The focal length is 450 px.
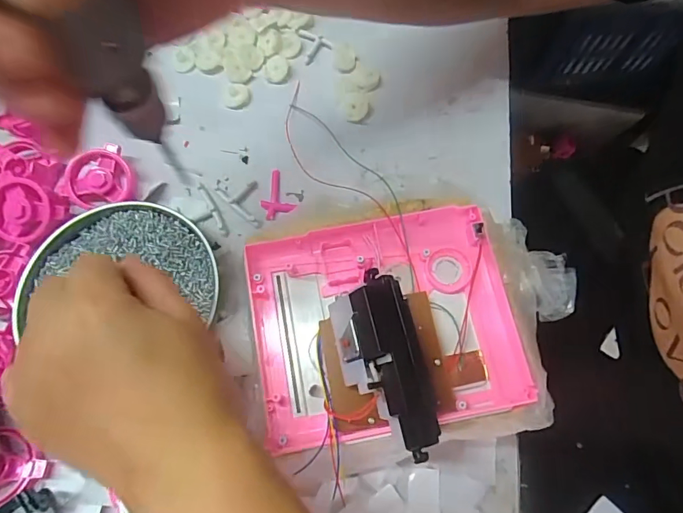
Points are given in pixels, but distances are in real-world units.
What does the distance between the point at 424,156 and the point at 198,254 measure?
7.74 inches

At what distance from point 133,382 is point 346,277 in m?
0.154

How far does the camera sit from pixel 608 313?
386mm

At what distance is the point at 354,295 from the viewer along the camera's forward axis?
10.37 inches

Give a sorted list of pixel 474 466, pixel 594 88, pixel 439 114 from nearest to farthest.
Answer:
1. pixel 474 466
2. pixel 439 114
3. pixel 594 88

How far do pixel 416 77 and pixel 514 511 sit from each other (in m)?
0.343

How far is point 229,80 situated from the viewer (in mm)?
387

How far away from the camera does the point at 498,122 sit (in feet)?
1.229

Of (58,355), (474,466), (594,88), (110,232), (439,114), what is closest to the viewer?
(58,355)

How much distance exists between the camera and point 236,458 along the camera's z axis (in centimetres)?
18.7

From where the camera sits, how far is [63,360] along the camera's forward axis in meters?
0.187

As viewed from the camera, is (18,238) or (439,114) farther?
(439,114)

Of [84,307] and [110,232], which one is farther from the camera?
[110,232]

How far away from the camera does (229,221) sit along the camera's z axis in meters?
0.353

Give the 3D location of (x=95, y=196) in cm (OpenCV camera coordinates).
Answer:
(-19.0, -4.6, 35.0)

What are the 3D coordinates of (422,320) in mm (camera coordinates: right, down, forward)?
(52, 41, 289)

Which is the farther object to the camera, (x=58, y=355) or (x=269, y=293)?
(x=269, y=293)

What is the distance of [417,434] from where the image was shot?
24.3 centimetres

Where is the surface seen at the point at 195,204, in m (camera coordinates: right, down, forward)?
(-0.116, -0.041, 0.359)

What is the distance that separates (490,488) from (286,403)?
145 millimetres

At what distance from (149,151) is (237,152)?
7.2 cm

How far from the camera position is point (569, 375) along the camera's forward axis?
389 mm

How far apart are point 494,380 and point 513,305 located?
0.051m
